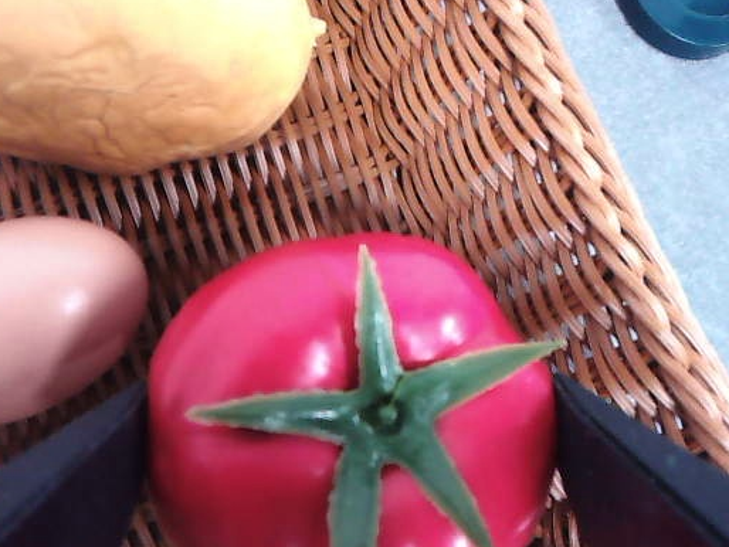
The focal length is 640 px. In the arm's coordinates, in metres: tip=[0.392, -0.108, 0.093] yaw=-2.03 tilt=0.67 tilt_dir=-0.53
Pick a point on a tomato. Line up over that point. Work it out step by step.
Tomato: pixel (351, 418)
Going straight down, the gripper lands at: (359, 396)
Gap right in the image: about -0.002 m
Gap up in the image: about -0.005 m
Image right, in the arm's axes = (cos(yaw), sin(yaw)) = (cos(-2.03), sin(-2.03)) = (-0.443, -0.896)
Image up, in the arm's axes = (-sin(yaw), cos(yaw)) = (0.896, -0.443)
Move = gap right * image right + gap up * image up = -0.002 * (-0.443, -0.896) + (-0.005) * (0.896, -0.443) = (-0.004, 0.004) m
New position = tip + move = (0.392, -0.108) + (-0.004, 0.004) = (0.388, -0.104) m
Distance to move = sqrt((-0.004)^2 + 0.004^2) = 0.006 m
Lined up before moving (within 0.02 m)? 0.006 < 0.02, so yes
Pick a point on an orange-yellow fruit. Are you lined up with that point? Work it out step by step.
Orange-yellow fruit: pixel (102, 29)
Going straight down, the gripper lands at: (359, 396)
Gap right in the image: about -0.052 m
Gap up in the image: about 0.074 m
Image right, in the arm's axes = (cos(yaw), sin(yaw)) = (cos(-2.03), sin(-2.03)) = (-0.443, -0.896)
Image up, in the arm's axes = (-sin(yaw), cos(yaw)) = (0.896, -0.443)
Move = gap right * image right + gap up * image up = -0.052 * (-0.443, -0.896) + 0.074 * (0.896, -0.443) = (0.089, 0.014) m
New position = tip + move = (0.392, -0.108) + (0.089, 0.014) = (0.481, -0.094) m
Distance to move = sqrt(0.089^2 + 0.014^2) = 0.090 m
Lined up (within 0.02 m)? 0.090 >= 0.02, so no
